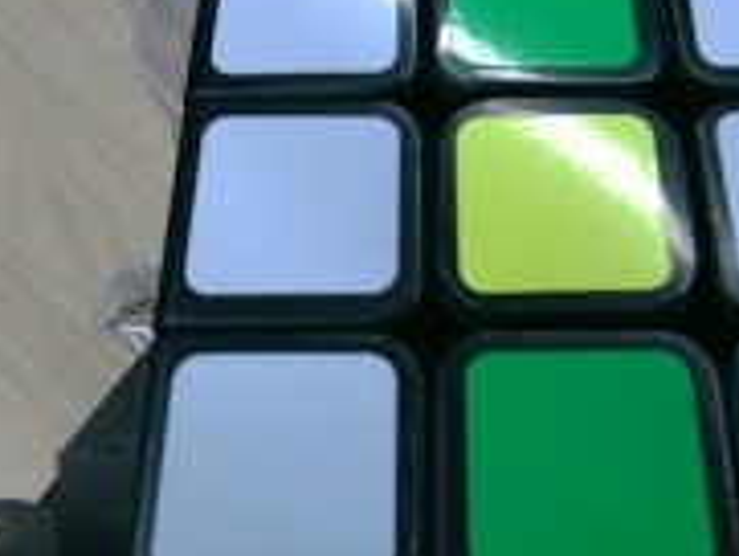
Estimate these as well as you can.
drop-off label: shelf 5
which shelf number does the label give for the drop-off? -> the label says shelf 5.
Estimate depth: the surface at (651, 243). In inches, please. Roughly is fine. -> 3 inches.
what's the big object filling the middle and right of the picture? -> it looks like a rubik's-style puzzle cube with a black body, seen close up.
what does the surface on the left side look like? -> it looks like a pale, light brown wood-grain surface.
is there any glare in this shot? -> yes, there's bright glare on some of the shiny stickers, mostly near the top.
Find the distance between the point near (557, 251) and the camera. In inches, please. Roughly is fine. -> 3 inches.
